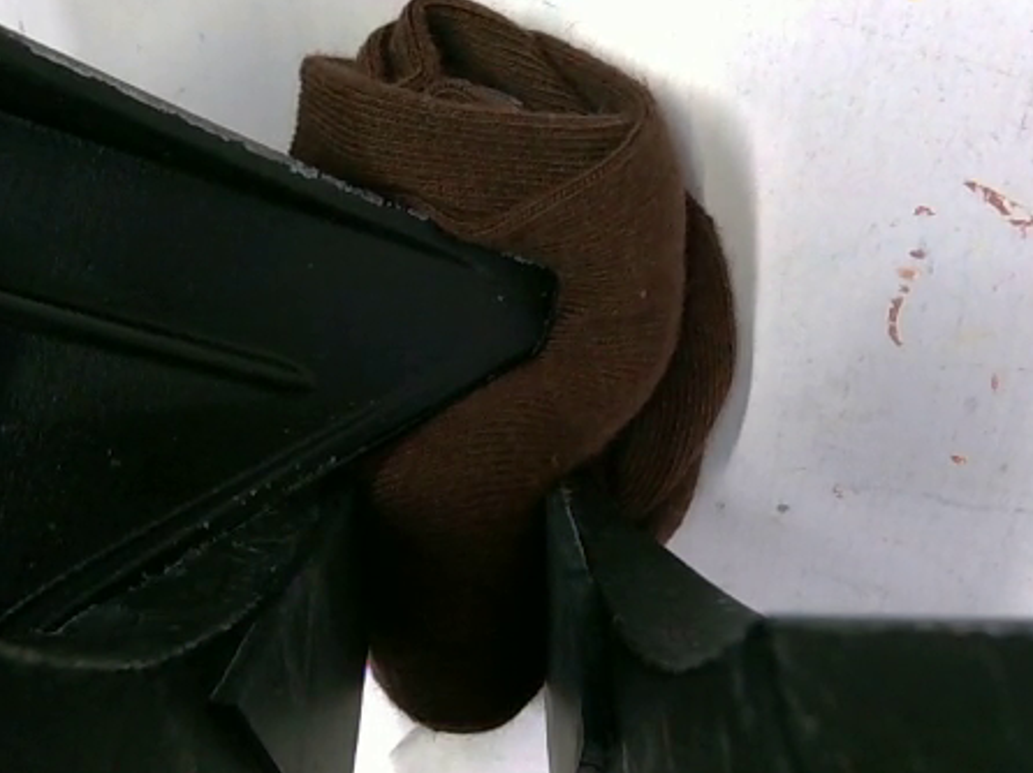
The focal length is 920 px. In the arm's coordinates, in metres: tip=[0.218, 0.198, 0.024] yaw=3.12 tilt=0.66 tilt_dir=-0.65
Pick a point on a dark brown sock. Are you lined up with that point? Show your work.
Dark brown sock: pixel (464, 114)
Where the gripper would land, going straight down: (509, 408)
Gap right in the picture ≈ 0.008 m (as if seen from straight overhead; perspective puts the point's pixel left of the landing spot)
Gap up in the picture ≈ 0.059 m
Picture right, in the arm's axes = (cos(yaw), sin(yaw)) = (cos(3.12), sin(3.12)) = (-1.000, 0.022)
Picture up, in the arm's axes = (-sin(yaw), cos(yaw)) = (-0.022, -1.000)
Move = gap right × picture right + gap up × picture up = 0.008 × (-1.000, 0.022) + 0.059 × (-0.022, -1.000) = (-0.009, -0.059) m
Goal = tip + move = (0.218, 0.198) + (-0.009, -0.059) = (0.209, 0.139) m
Distance to move = √((-0.009)² + (-0.059)²) = 0.060 m
Lined up (within 0.02 m)? 0.060 ≥ 0.02, so no
